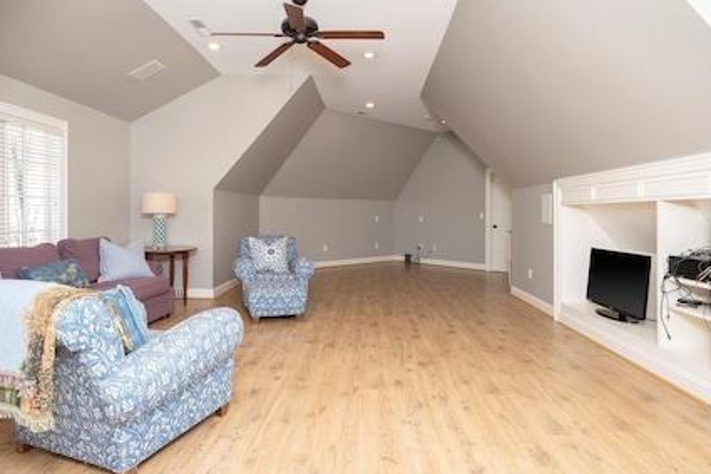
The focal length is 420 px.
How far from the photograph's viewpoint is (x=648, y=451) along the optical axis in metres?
2.17

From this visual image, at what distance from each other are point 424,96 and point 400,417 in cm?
463

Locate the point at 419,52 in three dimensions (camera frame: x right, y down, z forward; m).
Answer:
(0.69, -2.00, 4.48)

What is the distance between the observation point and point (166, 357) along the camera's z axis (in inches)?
78.5

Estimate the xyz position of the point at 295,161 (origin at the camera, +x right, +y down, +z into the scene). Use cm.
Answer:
(-108, -138, 767)

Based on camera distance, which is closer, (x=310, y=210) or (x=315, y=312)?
(x=315, y=312)

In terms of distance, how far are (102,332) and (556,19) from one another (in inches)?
125

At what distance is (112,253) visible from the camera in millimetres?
4521

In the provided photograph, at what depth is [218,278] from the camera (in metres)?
6.21

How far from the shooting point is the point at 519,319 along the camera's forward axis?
16.1ft

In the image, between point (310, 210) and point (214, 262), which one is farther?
point (310, 210)

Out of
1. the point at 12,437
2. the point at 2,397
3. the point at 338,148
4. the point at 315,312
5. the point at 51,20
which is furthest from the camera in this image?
the point at 338,148

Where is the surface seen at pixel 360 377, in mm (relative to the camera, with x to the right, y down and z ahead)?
(42, 1032, 3177)

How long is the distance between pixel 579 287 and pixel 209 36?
4.79m

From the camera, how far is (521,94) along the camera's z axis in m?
3.88

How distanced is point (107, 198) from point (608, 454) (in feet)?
18.6

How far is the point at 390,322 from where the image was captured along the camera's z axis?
15.7 ft

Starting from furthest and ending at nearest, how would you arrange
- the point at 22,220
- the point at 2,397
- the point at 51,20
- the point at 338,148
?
the point at 338,148
the point at 22,220
the point at 51,20
the point at 2,397

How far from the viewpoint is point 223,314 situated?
8.03ft

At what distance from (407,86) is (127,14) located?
11.0 feet

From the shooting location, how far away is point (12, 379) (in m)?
1.76

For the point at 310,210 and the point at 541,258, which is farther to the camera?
the point at 310,210

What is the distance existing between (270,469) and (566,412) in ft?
5.83
